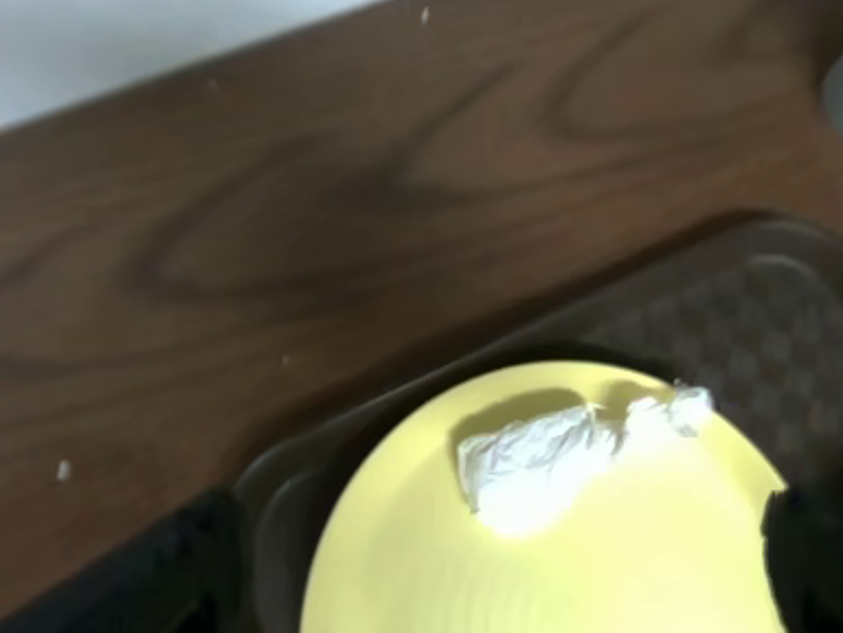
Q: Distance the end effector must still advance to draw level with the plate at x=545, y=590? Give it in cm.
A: Still 11cm.
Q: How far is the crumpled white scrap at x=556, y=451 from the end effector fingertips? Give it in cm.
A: My estimate: 17cm.
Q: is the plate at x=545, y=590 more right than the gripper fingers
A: Yes
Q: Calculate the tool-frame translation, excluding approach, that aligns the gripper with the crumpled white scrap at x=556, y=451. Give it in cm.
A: The gripper should go 2cm right and 10cm down.
